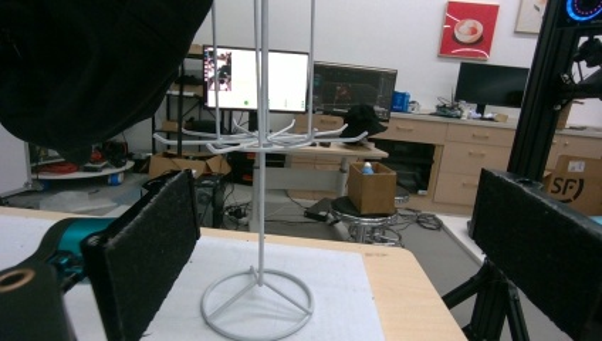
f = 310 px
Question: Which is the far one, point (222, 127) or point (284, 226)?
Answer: I think point (222, 127).

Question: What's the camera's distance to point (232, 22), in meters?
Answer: Looks like 3.14 meters.

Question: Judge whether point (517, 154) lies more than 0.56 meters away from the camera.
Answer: yes

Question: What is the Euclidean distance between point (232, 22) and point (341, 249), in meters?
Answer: They're about 3.16 meters apart.

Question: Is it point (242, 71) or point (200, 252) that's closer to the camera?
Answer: Point (200, 252), by the look of it.

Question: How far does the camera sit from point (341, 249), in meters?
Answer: Around 0.56 meters.

